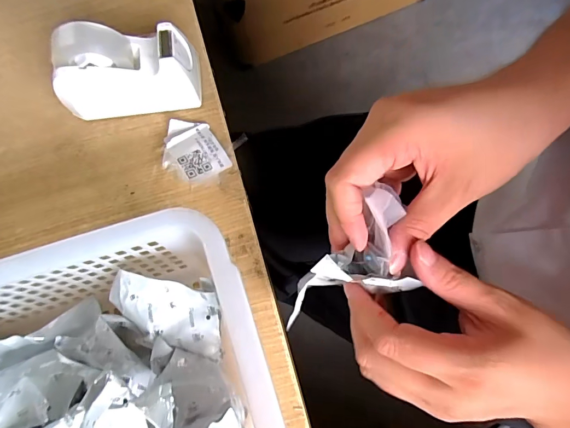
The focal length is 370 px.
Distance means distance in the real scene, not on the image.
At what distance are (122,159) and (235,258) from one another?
13.5 centimetres

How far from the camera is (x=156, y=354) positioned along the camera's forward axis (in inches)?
9.85

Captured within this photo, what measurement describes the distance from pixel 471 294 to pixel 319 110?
101.1 centimetres

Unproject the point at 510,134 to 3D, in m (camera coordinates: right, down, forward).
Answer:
(0.124, -0.043, 0.205)

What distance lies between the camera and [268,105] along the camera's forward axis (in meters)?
1.13

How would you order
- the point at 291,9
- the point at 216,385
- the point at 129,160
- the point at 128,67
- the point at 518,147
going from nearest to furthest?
the point at 518,147 → the point at 216,385 → the point at 128,67 → the point at 129,160 → the point at 291,9

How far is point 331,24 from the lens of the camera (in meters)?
1.31

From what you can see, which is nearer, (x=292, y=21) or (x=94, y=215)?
(x=94, y=215)

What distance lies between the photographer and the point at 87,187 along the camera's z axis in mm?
327

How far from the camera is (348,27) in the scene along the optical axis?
136.4 centimetres

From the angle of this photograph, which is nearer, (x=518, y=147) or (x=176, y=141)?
(x=518, y=147)

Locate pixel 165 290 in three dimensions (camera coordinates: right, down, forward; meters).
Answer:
(-0.079, 0.051, 0.246)

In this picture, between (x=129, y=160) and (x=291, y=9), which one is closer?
(x=129, y=160)

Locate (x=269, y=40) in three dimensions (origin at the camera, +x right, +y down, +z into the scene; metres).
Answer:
(-0.050, -0.559, 1.199)

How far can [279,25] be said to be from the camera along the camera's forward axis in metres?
1.17

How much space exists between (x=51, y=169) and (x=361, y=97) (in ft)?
3.53

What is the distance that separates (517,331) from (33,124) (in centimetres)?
42.0

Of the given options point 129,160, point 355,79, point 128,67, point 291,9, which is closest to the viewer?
point 128,67

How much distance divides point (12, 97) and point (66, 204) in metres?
0.12

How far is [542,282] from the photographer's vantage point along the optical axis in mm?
313

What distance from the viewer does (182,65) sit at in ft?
0.97

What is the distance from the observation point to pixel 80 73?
290 mm

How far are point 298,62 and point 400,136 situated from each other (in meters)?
1.20
